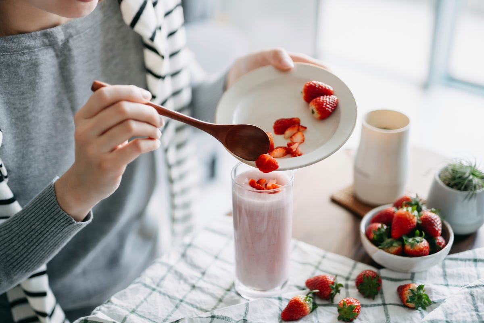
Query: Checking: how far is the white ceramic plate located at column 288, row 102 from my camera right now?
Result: Maybe 88.4 cm.
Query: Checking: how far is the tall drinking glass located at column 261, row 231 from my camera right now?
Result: Maybe 80.8 cm.
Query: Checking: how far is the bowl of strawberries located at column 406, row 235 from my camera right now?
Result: Maybe 82.4 cm.
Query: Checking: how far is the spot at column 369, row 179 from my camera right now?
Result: Maybe 94.4 cm.
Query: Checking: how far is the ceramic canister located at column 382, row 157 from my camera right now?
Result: Maybe 92.3 cm.
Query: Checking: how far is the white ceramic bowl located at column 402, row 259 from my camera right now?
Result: Maybe 81.0 cm.
